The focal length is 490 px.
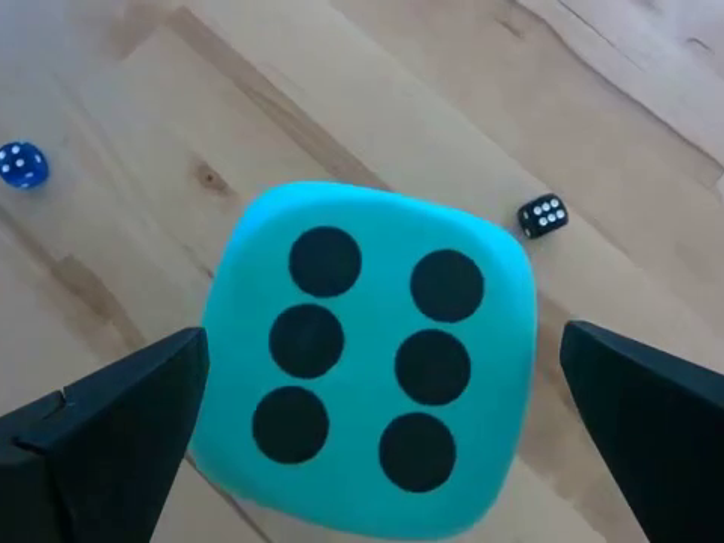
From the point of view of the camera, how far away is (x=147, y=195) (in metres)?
0.201

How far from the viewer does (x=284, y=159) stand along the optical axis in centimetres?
20.3

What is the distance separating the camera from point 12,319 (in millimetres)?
193

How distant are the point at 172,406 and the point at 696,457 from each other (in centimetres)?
8.5

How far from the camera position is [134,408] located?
7.5cm

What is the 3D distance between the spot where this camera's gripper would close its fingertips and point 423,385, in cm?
1.0

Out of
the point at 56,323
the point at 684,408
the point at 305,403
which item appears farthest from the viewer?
the point at 56,323

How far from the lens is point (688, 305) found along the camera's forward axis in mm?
195

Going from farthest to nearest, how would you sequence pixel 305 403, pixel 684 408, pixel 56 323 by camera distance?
pixel 56 323, pixel 305 403, pixel 684 408

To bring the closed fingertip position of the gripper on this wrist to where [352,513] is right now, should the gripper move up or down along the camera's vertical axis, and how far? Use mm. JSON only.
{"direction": "down", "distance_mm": 35}

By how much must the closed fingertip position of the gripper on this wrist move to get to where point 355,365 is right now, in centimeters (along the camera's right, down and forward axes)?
(-1.0, 0.3, 0.2)

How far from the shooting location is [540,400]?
18.9cm

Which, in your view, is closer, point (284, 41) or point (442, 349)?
point (442, 349)

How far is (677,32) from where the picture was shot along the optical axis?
0.696 ft

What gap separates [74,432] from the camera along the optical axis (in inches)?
2.45

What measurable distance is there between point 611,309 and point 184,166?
0.182 m

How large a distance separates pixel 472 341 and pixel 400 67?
142 mm

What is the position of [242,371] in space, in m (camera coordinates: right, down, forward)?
(-0.027, 0.023, 0.111)

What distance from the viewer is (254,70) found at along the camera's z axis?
20.9 cm

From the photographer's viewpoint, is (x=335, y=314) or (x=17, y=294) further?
(x=17, y=294)

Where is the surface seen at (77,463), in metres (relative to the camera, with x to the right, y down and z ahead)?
(-0.037, 0.025, 0.063)

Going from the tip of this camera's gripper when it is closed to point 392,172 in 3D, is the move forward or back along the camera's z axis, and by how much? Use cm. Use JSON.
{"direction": "forward", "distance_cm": 9.3}

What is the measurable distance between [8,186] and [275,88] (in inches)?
4.72

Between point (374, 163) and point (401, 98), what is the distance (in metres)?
0.031

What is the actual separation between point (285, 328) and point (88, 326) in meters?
0.122

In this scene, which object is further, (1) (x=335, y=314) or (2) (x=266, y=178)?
(2) (x=266, y=178)

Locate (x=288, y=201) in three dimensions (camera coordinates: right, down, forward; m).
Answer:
(-0.018, -0.017, 0.120)
